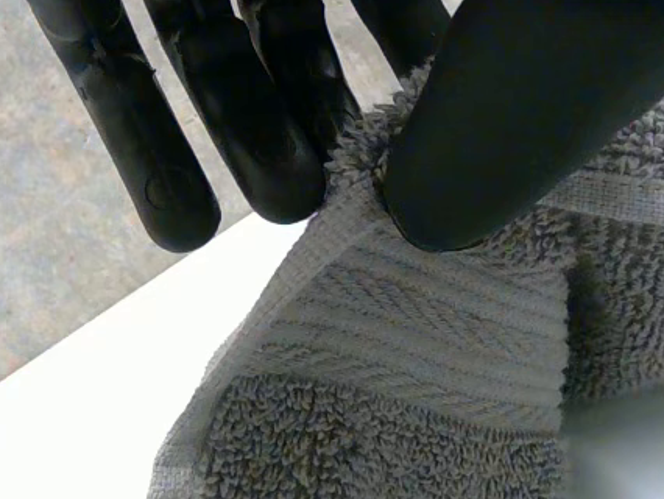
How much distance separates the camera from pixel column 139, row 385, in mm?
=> Around 439 millimeters
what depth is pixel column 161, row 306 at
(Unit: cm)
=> Around 57.9 centimeters
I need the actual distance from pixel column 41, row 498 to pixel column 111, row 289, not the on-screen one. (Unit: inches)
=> Around 13.2 inches
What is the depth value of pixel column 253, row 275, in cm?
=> Around 51.3 centimeters
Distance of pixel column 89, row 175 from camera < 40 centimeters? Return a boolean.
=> False
